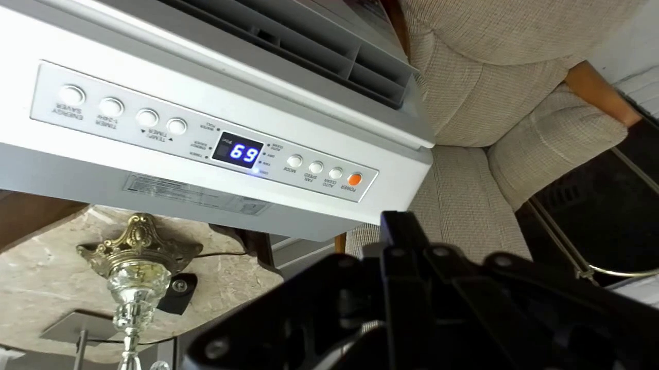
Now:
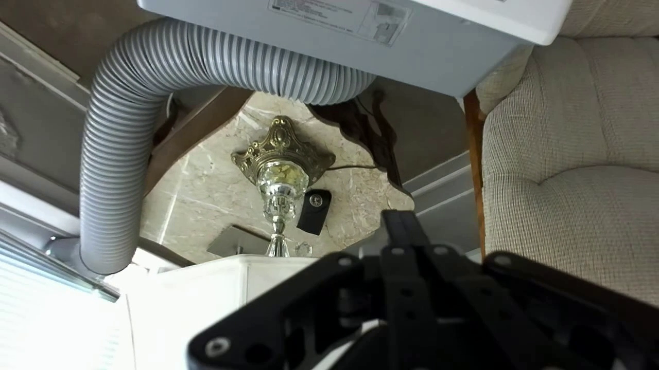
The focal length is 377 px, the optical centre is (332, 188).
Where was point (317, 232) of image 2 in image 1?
[180, 312]
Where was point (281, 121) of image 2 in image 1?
[141, 218]
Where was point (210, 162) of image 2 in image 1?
[47, 254]
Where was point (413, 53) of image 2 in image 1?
[279, 220]
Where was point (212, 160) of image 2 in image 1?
[50, 252]
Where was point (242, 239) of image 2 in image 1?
[87, 323]
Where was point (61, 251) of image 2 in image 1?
out of view
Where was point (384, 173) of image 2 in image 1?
[254, 258]
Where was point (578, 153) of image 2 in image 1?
hidden
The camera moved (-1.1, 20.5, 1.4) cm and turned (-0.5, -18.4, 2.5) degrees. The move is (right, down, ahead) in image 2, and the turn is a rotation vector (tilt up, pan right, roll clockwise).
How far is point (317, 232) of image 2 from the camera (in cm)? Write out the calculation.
Match in image 1: (180, 312)
Lens distortion: small
With the camera's turn undone = (180, 312) rotated by (0.5, 18.4, -2.5) degrees = (314, 303)
Shift in y = 303 - 232 = 71 px
Pixels from centre = 303 - 188 = 115 px
Depth = (focal length · move down - pixels from centre · move ahead) / shift = (377 · 20.5 - 115 · 1.4) / 71 = (7728.5 - 161) / 71 = 7567.5 / 71 = 106.6 cm
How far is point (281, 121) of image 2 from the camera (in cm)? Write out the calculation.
Match in image 1: (141, 218)
Lens distortion: small
With the camera's turn undone = (141, 218) rotated by (0.5, 18.4, -2.5) degrees = (277, 217)
Shift in y = 217 - 121 = 96 px
Pixels from centre = 217 - 188 = 29 px
Depth = (focal length · move down - pixels from centre · move ahead) / shift = (377 · 20.5 - 29 · 1.4) / 96 = (7728.5 - 40.6) / 96 = 7687.9 / 96 = 80.1 cm
